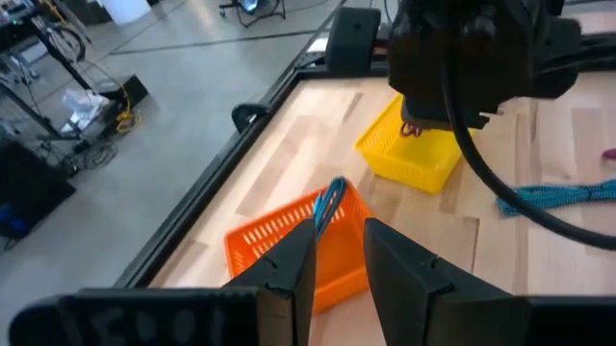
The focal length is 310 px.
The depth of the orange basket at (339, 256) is 34.9cm.
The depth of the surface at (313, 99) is 60.1cm.
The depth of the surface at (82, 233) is 192.8cm.
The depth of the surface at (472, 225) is 33.1cm.
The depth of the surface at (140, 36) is 477.3cm.
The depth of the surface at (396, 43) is 14.5cm.
